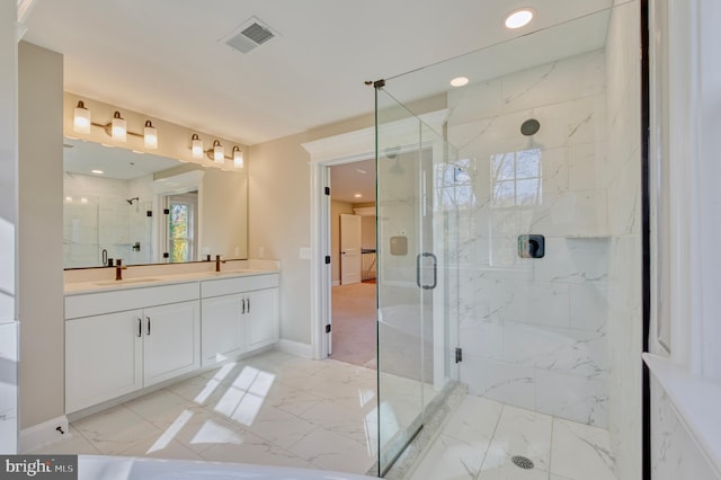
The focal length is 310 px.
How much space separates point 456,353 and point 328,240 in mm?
1685

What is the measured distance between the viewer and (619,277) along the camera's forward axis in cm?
153

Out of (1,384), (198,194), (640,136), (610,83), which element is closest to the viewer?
(640,136)

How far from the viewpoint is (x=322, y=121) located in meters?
3.07

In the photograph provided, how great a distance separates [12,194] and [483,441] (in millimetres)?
2786

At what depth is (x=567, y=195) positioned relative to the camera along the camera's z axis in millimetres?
2031

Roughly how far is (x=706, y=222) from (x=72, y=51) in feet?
9.98

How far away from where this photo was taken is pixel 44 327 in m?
1.90

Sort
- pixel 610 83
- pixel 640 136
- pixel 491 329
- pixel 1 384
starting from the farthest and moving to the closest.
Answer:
1. pixel 491 329
2. pixel 610 83
3. pixel 1 384
4. pixel 640 136

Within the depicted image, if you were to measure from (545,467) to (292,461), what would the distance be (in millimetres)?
1378

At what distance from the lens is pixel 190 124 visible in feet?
10.2

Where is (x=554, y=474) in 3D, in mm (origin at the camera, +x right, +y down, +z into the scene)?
(1008, 1219, 1583)

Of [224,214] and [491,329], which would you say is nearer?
[491,329]

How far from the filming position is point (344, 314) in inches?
200

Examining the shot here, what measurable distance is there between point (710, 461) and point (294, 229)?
324cm

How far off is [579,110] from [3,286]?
10.6 feet

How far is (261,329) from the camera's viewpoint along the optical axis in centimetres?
332

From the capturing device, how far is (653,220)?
0.93m

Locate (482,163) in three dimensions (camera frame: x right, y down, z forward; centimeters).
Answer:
(93, -58, 232)

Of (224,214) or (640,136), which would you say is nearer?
(640,136)

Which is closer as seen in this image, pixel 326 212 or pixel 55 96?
pixel 55 96

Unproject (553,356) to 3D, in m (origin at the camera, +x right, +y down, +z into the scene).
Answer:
(1.32, 0.80, 2.08)

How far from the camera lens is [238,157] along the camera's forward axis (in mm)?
3658
